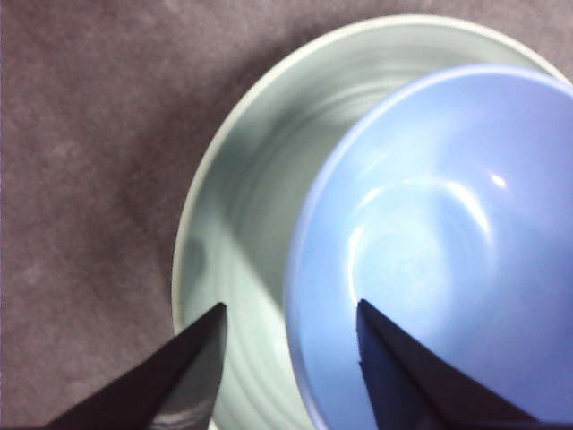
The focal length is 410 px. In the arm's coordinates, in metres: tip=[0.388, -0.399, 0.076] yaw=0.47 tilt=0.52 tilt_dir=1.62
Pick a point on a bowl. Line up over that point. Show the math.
Bowl: pixel (448, 252)
Spot straight below the gripper: (296, 313)
Gap right in the picture ≈ 0.076 m
Gap up in the picture ≈ 0.019 m
Picture right, in the arm's axes = (cos(yaw), sin(yaw)) = (cos(0.47), sin(0.47)) = (0.892, 0.453)
Picture up, in the arm's axes = (-sin(yaw), cos(yaw)) = (-0.453, 0.892)
Move = gap right · picture right + gap up · picture up = 0.076 · (0.892, 0.453) + 0.019 · (-0.453, 0.892) = (0.059, 0.051) m
Target = tip + move = (0.388, -0.399) + (0.059, 0.051) = (0.447, -0.348) m
Length of the move = √(0.059² + 0.051²) = 0.078 m
Lined up already (within 0.02 m)? 0.078 ≥ 0.02, so no
